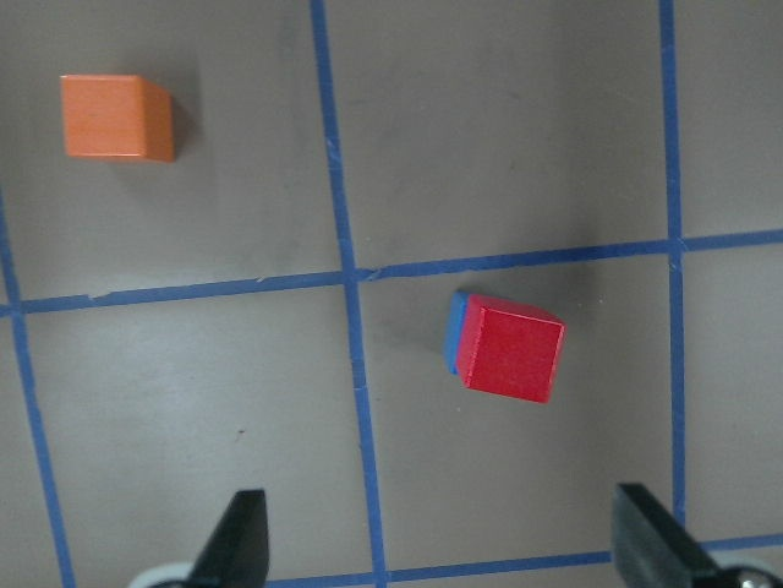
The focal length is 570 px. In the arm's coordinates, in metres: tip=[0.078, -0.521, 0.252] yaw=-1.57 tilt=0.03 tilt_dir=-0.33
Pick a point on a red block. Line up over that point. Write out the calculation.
Red block: at (509, 342)
Going straight down, the gripper lands at: (408, 343)
Gap right in the image ≈ 0.055 m
Gap up in the image ≈ 0.016 m
Image right, in the arm's axes = (cos(yaw), sin(yaw)) = (cos(-1.57), sin(-1.57)) = (0.001, -1.000)
Image up, in the arm's axes = (-sin(yaw), cos(yaw)) = (1.000, 0.001)
Move = gap right × image right + gap up × image up = 0.055 × (0.001, -1.000) + 0.016 × (1.000, 0.001) = (0.016, -0.055) m
New position = tip + move = (0.078, -0.521) + (0.016, -0.055) = (0.094, -0.576) m
Distance to move = √(0.016² + (-0.055)²) = 0.057 m
Lined up already (within 0.02 m)? 0.057 ≥ 0.02, so no
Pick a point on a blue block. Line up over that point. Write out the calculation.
Blue block: at (458, 309)
Going straight down, the gripper lands at: (408, 343)
Gap right in the image ≈ 0.033 m
Gap up in the image ≈ 0.029 m
Image right, in the arm's axes = (cos(yaw), sin(yaw)) = (cos(-1.57), sin(-1.57)) = (0.001, -1.000)
Image up, in the arm's axes = (-sin(yaw), cos(yaw)) = (1.000, 0.001)
Move = gap right × image right + gap up × image up = 0.033 × (0.001, -1.000) + 0.029 × (1.000, 0.001) = (0.029, -0.033) m
New position = tip + move = (0.078, -0.521) + (0.029, -0.033) = (0.107, -0.554) m
Distance to move = √(0.029² + (-0.033)²) = 0.044 m
Lined up already (within 0.02 m)? 0.044 ≥ 0.02, so no
